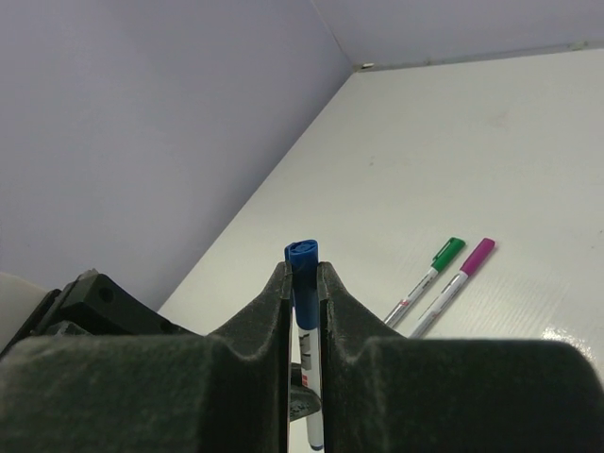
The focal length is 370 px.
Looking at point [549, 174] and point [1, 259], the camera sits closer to point [549, 174].
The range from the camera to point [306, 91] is 755 millimeters.
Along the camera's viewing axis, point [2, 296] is 154 millimeters out.
